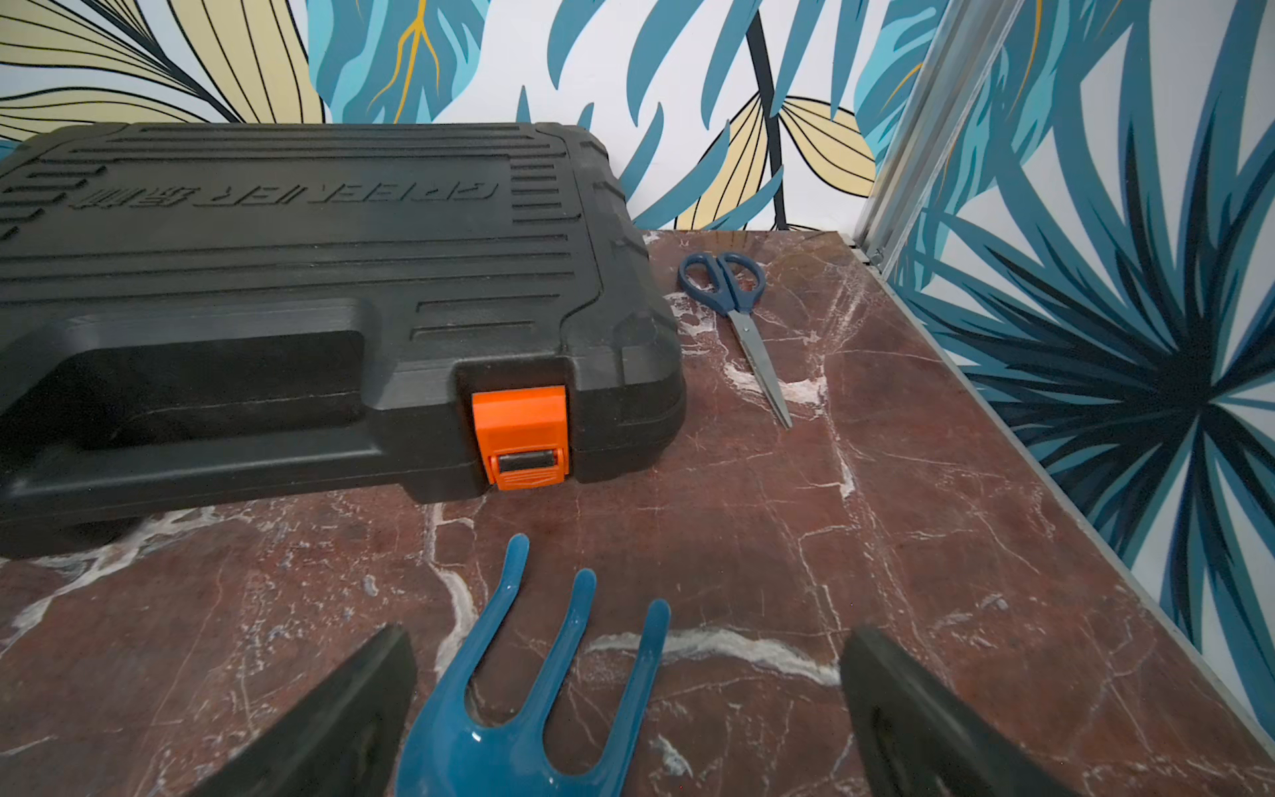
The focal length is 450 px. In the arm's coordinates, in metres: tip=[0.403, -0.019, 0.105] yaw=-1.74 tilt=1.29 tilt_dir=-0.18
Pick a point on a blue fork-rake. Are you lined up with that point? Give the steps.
Blue fork-rake: pixel (462, 756)
Where the gripper would land if lowered vertically: (614, 749)
Offset right in the picture ≈ -0.050 m
Offset up in the picture ≈ -0.003 m
Picture right, in the arm's axes = (cos(yaw), sin(yaw)) = (cos(-1.74), sin(-1.74)) = (-0.168, -0.986)
Picture up, in the arm's axes = (-sin(yaw), cos(yaw)) = (0.986, -0.168)
Move = offset right × picture right + offset up × picture up = -0.050 × (-0.168, -0.986) + (-0.003) × (0.986, -0.168) = (0.005, 0.050) m
Goal = tip + move = (0.403, -0.019) + (0.005, 0.050) = (0.408, 0.031) m
Length of the move = √(0.005² + 0.050²) = 0.050 m
Lined up (within 0.02 m)? 0.050 ≥ 0.02, so no
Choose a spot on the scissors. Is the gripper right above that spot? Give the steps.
Scissors: pixel (728, 300)
Where the gripper would land if lowered vertically: (614, 749)
Offset right in the picture ≈ 0.076 m
Offset up in the picture ≈ 0.249 m
Picture right, in the arm's axes = (cos(yaw), sin(yaw)) = (cos(-1.74), sin(-1.74)) = (-0.168, -0.986)
Picture up, in the arm's axes = (-sin(yaw), cos(yaw)) = (0.986, -0.168)
Move = offset right × picture right + offset up × picture up = 0.076 × (-0.168, -0.986) + 0.249 × (0.986, -0.168) = (0.233, -0.117) m
Goal = tip + move = (0.403, -0.019) + (0.233, -0.117) = (0.636, -0.136) m
Length of the move = √(0.233² + (-0.117)²) = 0.261 m
Lined up (within 0.02 m)? 0.261 ≥ 0.02, so no
